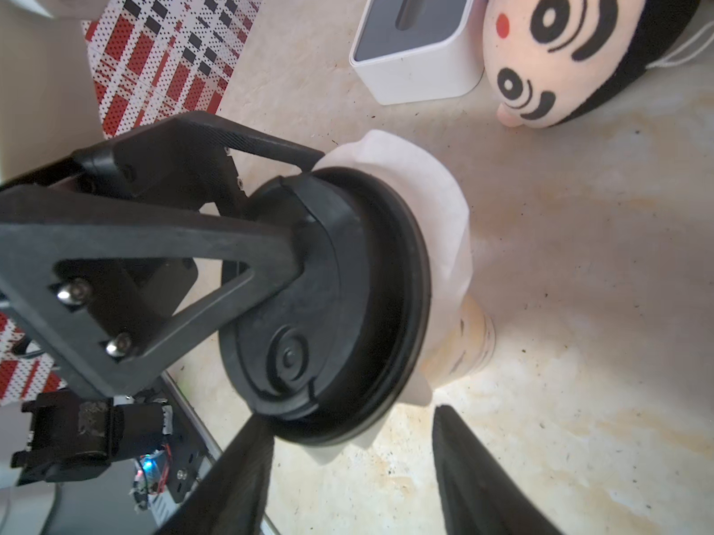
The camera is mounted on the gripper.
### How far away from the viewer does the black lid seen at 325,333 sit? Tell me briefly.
The camera sees the black lid seen at 325,333 at a depth of 8.4 centimetres.

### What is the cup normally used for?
Holding drinks

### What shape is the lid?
The lid is round.

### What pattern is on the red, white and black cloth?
It has a checked, plaid-like pattern.

